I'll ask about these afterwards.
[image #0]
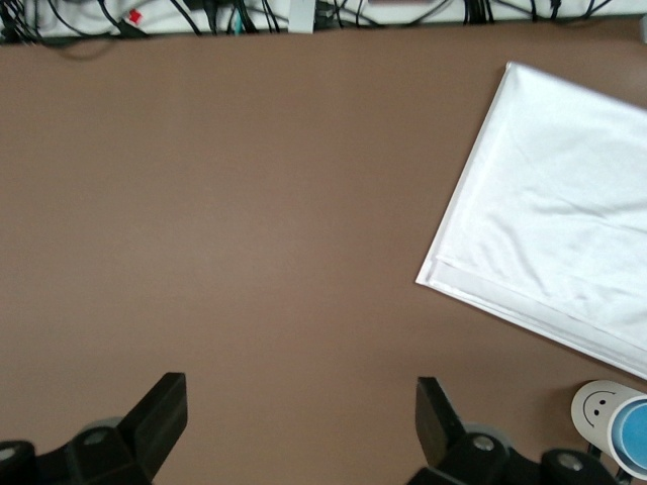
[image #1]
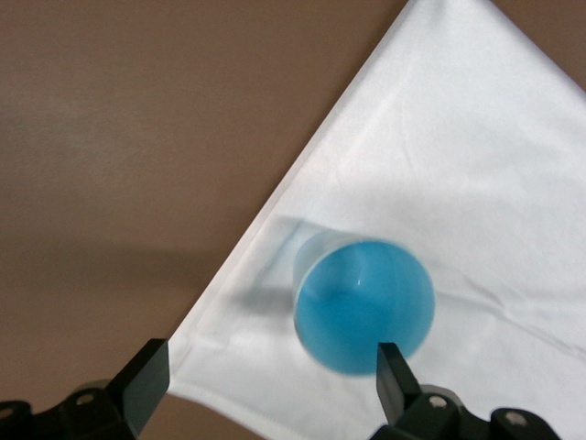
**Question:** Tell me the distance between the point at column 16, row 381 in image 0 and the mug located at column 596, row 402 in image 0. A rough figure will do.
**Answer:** That's roughly 80 centimetres.

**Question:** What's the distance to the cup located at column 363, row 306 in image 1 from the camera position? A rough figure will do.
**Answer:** The camera is 25 centimetres from the cup located at column 363, row 306 in image 1.

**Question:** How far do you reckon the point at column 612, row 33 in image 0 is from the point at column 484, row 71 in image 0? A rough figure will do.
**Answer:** Roughly 19 centimetres in a straight line.

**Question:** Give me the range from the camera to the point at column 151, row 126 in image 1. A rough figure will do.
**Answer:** 24 centimetres from the camera.

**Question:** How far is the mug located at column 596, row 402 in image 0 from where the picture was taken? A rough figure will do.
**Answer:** About 49 centimetres from the camera.

